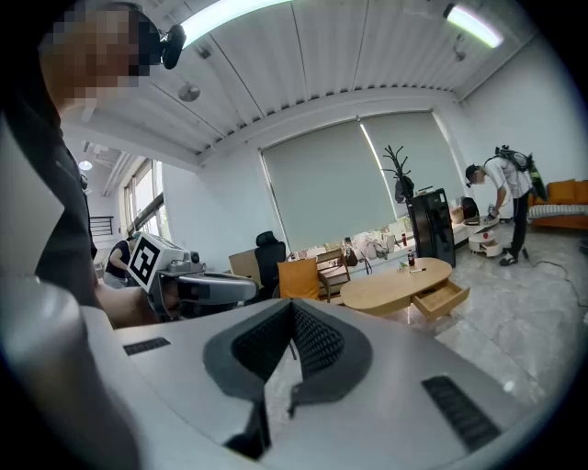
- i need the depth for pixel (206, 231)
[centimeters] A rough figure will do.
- 224 cm, roughly.
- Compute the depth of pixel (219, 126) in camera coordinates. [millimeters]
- 1648 mm from the camera.
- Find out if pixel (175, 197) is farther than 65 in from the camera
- yes
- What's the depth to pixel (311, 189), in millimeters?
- Somewhere near 2065 mm.
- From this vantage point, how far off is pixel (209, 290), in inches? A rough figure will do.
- It's 6 in away.
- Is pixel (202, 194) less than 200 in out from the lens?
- yes
